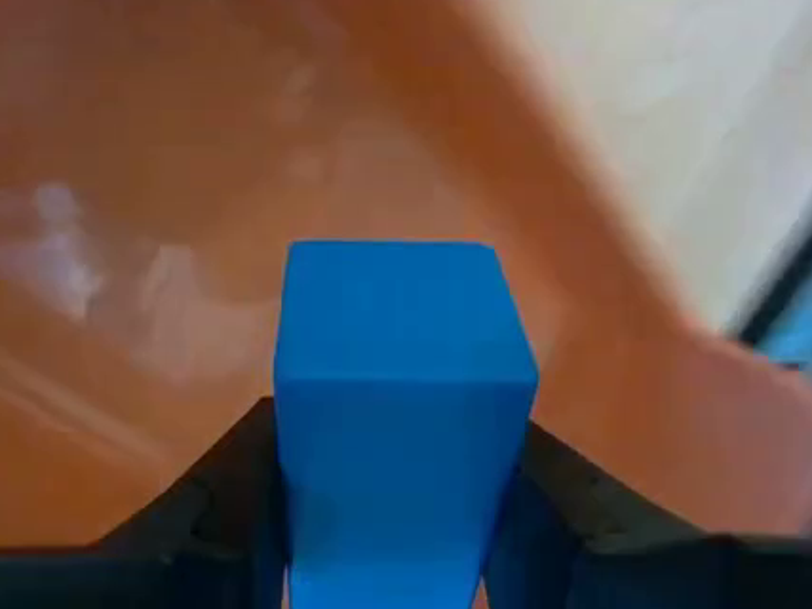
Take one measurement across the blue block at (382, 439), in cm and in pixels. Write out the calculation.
Real span ≈ 2.9 cm
Opposite edges: (278, 439), (522, 439)
Apparent span = 522 − 278 = 244 px
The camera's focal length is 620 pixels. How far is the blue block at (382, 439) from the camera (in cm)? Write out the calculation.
Distance from the camera = focal length × real span / apparent span = 620 × 2.9 / 244 = 7.4 cm
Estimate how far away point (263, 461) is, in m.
0.080
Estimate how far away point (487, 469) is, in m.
0.077
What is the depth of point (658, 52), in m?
0.162
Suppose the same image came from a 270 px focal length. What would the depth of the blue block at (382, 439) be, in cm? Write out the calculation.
Distance from the camera = focal length × real span / apparent span = 270 × 2.9 / 244 = 3.2 cm
